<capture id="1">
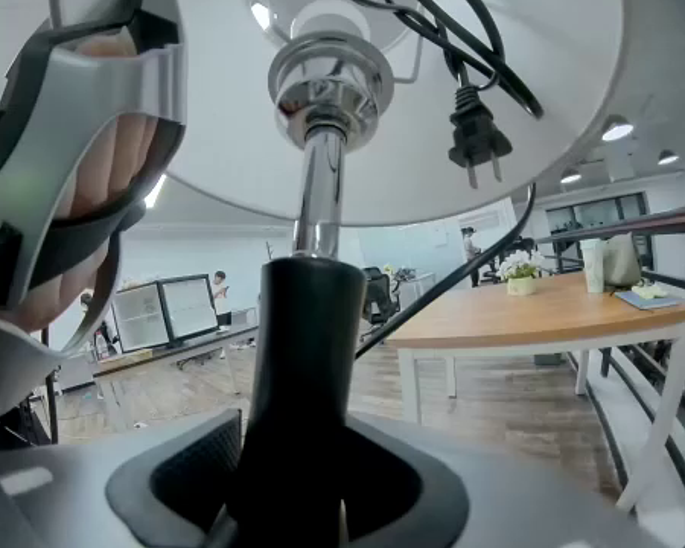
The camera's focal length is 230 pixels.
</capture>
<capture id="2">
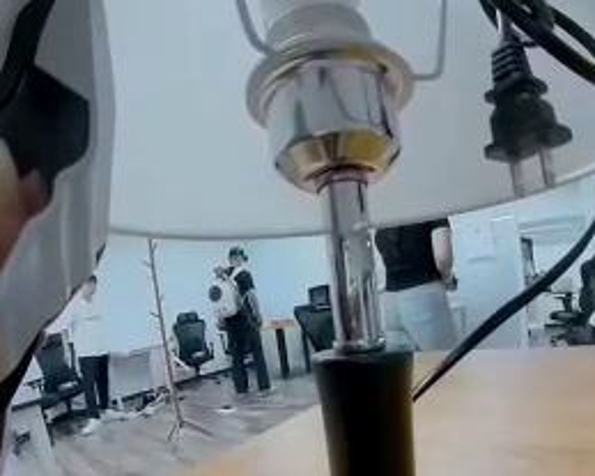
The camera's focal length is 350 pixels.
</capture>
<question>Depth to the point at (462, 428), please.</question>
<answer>about 0.30 m</answer>
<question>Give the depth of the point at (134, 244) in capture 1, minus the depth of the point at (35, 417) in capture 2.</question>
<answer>2.22 m</answer>
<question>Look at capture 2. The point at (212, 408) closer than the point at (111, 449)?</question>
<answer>no</answer>
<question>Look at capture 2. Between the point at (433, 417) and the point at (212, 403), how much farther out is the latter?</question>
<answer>about 3.03 m</answer>
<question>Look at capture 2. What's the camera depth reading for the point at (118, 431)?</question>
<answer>about 2.78 m</answer>
